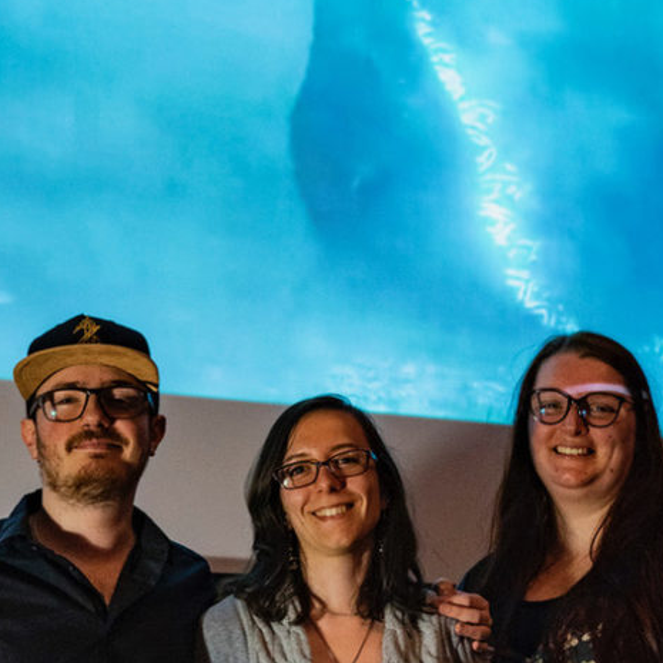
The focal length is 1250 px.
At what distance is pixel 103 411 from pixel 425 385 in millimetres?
816

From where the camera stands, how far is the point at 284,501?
1.50 m

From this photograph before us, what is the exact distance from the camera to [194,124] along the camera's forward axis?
82.1 inches

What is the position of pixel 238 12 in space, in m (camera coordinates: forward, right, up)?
(2.15, -0.16, 0.53)

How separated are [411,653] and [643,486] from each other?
44 cm

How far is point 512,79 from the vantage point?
7.56ft

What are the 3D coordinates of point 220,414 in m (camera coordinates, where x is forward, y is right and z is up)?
(1.96, -0.18, -0.13)

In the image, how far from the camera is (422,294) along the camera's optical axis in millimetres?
2180

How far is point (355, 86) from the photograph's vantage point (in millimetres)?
2202

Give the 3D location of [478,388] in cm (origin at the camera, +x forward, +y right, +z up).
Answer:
(220, 26, -10)

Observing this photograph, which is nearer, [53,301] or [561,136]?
[53,301]

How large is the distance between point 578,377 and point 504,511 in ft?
0.76

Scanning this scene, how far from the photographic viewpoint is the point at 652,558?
1.58 m

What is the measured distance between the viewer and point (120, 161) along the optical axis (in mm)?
2031

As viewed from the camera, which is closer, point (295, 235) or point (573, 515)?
point (573, 515)

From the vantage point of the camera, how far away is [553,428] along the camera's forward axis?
1688 millimetres

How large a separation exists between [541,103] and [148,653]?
1.35 meters

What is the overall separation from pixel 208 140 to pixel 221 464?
1.77ft

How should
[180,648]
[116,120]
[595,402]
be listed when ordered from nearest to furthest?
[180,648], [595,402], [116,120]

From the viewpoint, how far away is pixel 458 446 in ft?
6.91

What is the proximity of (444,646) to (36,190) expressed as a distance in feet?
3.24

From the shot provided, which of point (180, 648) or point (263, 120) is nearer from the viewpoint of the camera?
point (180, 648)

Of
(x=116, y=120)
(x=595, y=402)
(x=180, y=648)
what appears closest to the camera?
(x=180, y=648)
